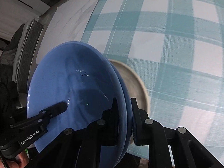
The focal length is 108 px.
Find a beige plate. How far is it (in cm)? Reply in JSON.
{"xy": [134, 79], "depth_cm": 20.2}
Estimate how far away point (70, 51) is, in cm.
13.3
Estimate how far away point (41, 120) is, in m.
0.105
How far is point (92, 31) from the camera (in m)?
0.324
